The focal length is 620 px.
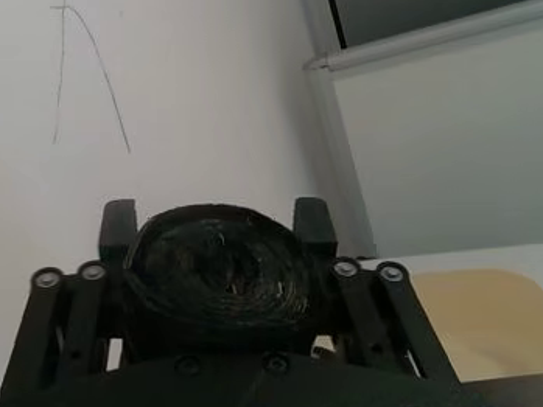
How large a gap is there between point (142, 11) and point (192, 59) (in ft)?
0.342

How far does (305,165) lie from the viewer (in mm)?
1024

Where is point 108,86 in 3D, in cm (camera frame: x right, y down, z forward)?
(-12.5, -9.0, 45.6)

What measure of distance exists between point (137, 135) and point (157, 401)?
15.63 inches

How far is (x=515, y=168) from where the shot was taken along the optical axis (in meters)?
1.084

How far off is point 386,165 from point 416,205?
3.64 inches

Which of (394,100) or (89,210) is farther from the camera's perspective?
(394,100)

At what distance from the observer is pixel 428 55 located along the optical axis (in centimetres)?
104.4

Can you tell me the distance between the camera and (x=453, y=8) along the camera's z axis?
4.381 ft

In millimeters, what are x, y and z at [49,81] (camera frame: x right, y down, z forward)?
(-145, -80, 383)

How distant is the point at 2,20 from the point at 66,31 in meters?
0.067

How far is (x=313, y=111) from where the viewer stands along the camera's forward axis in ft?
3.809

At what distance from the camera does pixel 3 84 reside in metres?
0.339

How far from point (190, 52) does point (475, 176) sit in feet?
2.156

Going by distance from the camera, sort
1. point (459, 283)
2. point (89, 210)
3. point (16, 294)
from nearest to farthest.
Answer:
point (16, 294)
point (89, 210)
point (459, 283)

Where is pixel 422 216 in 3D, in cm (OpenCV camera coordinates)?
(27.0, 2.2, 115.4)

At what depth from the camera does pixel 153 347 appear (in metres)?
0.143

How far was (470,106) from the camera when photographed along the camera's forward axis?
106.2 centimetres

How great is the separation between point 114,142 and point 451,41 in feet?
2.430

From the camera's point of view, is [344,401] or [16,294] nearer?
[344,401]

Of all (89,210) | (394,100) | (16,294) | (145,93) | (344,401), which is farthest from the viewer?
(394,100)

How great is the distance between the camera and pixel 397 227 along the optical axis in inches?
46.10

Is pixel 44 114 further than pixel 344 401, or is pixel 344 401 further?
pixel 44 114
